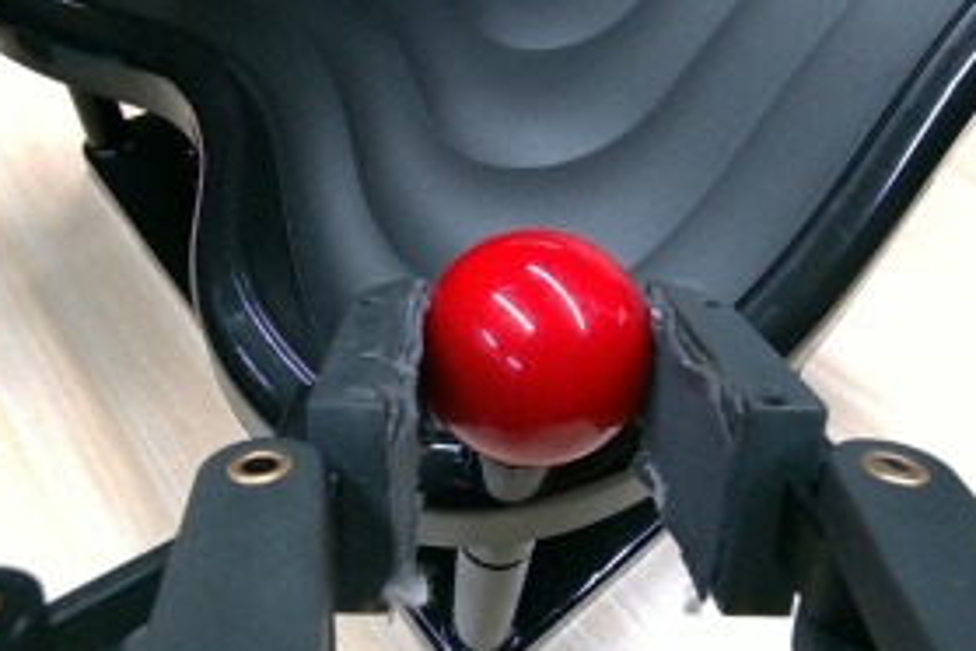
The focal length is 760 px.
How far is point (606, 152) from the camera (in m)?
0.165
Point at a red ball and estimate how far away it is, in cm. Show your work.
Pixel: (536, 341)
Opposite edges: (536, 232), (536, 463)
Span in the image = 463 - 232 = 231 px
Real span ≈ 2.9 cm
Depth = focal length * real span / span in the image = 760 * 2.9 / 231 = 9.5 cm
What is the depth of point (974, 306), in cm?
29.7
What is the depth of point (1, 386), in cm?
25.6
